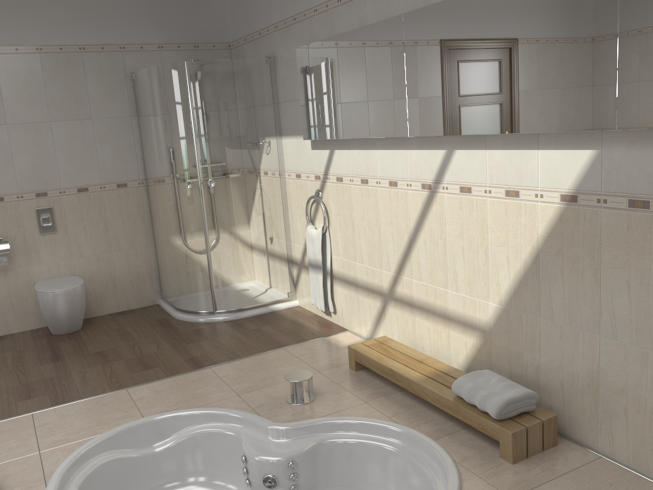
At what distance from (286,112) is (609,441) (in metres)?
3.09

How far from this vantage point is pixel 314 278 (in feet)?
14.7

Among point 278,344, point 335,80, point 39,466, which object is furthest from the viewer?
point 278,344

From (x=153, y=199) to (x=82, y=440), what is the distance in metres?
2.42

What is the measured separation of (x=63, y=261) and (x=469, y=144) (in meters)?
3.43

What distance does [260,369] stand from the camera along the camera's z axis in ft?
12.1

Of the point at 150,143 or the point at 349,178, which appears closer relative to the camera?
the point at 349,178

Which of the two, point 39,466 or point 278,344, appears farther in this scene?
point 278,344

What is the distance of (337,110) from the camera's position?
3788 mm

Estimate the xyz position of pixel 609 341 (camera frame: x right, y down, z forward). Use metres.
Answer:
(1.10, 0.37, 2.43)

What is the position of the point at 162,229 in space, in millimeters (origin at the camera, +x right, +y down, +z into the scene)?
(-1294, -124, 4900)

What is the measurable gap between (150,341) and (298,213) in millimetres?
1410

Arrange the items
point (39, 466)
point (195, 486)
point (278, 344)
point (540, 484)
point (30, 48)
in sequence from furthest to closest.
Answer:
point (30, 48) → point (278, 344) → point (195, 486) → point (39, 466) → point (540, 484)

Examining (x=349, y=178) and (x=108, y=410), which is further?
(x=349, y=178)

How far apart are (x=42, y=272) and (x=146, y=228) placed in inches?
34.1

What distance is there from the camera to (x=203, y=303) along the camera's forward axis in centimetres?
473

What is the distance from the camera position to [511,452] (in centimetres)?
251

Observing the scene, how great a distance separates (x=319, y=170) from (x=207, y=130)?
88cm

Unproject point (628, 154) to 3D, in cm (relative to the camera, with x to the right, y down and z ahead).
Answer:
(107, -32, 223)

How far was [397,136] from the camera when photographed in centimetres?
329

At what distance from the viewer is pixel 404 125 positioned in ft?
10.6

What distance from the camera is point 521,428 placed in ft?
8.27

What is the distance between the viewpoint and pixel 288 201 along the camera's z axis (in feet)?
15.8
